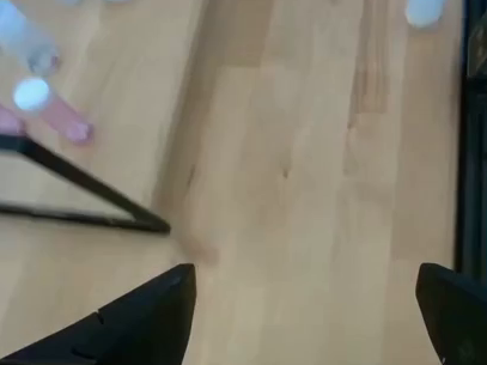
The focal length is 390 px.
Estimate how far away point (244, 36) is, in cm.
40.4
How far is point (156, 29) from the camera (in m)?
0.364
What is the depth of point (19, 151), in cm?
18.2
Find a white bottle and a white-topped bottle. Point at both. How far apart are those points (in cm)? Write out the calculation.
White bottle: pixel (6, 24), depth ~ 31.6 cm
White-topped bottle: pixel (38, 101), depth ~ 28.1 cm
Gap in the image plane ~ 8.9 cm
Depth gap = 31.6 - 28.1 = 3.5 cm
Straight-line distance = sqrt(gap in the image plane**2 + depth gap**2) = sqrt(8.9**2 + 3.5**2) = 9.6 cm
